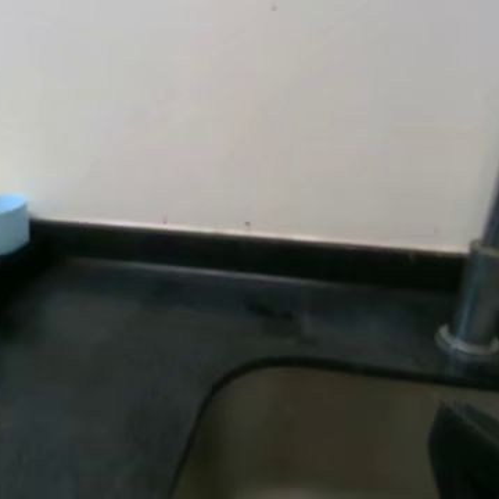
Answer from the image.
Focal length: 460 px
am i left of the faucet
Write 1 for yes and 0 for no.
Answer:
1
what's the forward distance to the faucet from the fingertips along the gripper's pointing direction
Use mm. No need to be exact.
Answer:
around 242 millimeters
